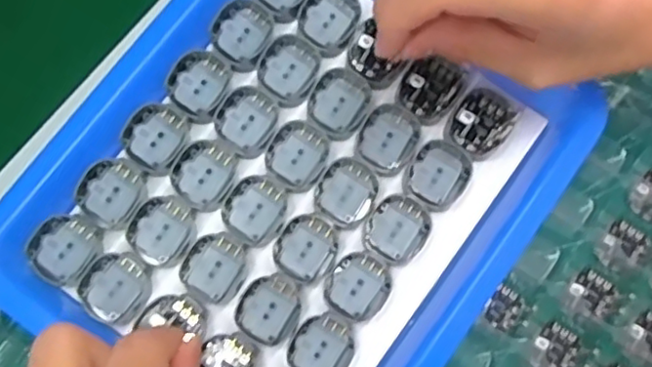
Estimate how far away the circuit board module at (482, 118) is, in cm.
25.9
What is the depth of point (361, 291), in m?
0.246
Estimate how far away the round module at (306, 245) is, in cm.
25.1
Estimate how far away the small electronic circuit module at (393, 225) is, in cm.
25.5
